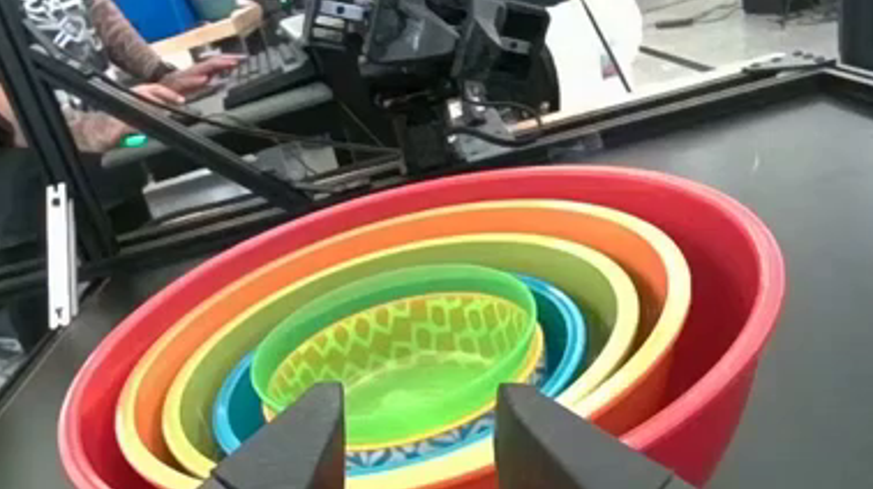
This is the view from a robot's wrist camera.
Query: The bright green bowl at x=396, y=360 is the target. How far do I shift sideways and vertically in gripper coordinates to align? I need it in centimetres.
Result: 1.7 cm right, 9.2 cm down.
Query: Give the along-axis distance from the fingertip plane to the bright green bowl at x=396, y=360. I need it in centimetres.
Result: Approx. 20.8 cm.
